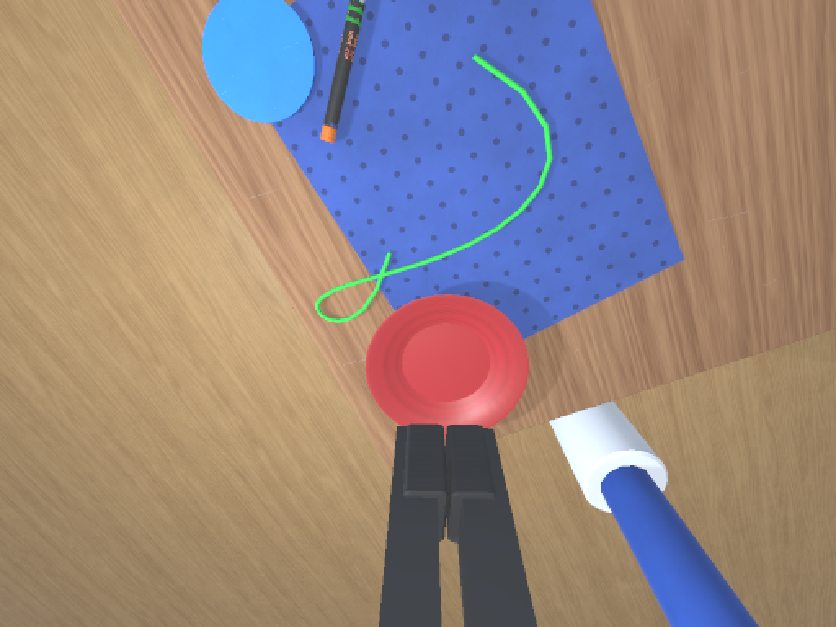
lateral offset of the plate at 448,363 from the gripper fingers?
right: 2.0 centimeters
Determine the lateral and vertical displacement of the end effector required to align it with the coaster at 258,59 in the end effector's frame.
left: 13.6 centimeters, up: 12.1 centimeters
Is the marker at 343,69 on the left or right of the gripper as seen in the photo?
left
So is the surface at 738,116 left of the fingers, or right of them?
right
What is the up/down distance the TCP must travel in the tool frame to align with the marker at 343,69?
up: 11.3 centimeters
